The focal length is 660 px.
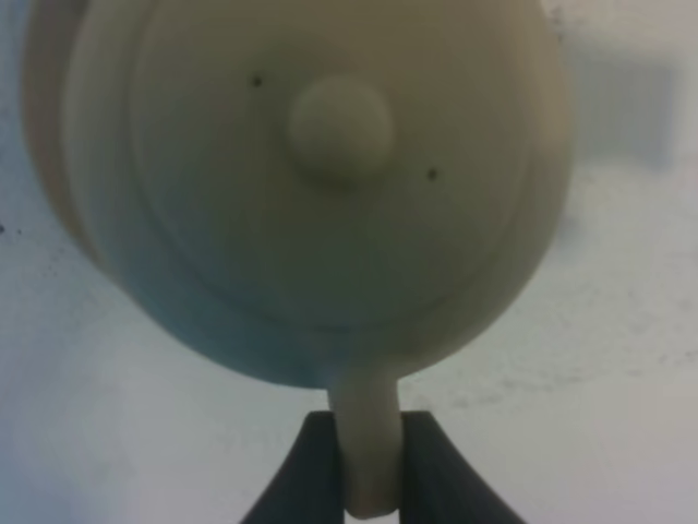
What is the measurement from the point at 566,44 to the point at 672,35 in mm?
26

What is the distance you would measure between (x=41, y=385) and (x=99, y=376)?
18 mm

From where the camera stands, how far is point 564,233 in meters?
0.18

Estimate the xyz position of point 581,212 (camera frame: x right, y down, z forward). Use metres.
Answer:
(0.062, -0.013, 0.179)

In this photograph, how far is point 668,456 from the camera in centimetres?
19.9

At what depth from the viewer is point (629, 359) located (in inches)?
7.48

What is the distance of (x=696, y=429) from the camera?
19.5cm

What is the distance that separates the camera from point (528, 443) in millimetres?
200

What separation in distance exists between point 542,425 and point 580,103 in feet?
0.30

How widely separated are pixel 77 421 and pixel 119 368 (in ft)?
0.07

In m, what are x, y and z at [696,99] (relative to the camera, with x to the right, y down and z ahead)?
(0.088, -0.040, 0.169)

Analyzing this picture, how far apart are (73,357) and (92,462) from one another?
35 mm

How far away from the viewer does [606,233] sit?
18.0 cm

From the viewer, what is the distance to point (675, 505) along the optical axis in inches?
8.04

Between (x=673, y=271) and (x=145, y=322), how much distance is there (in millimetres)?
148

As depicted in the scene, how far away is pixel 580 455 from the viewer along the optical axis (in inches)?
7.86

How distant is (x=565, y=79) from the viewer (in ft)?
0.54

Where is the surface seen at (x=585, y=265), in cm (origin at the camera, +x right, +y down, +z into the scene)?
(6.5, 0.2, 18.3)
